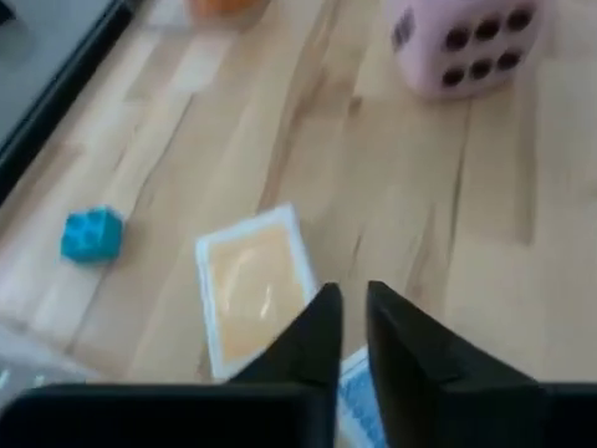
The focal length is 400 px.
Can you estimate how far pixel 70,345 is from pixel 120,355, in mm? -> 39 mm.
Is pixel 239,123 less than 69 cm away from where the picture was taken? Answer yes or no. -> Yes.
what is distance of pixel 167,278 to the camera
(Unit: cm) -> 27.2 cm.
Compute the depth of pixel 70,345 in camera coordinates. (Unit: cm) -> 26.5 cm.
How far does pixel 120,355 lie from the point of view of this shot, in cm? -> 25.2 cm.
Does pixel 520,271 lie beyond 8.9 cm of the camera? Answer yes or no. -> Yes.
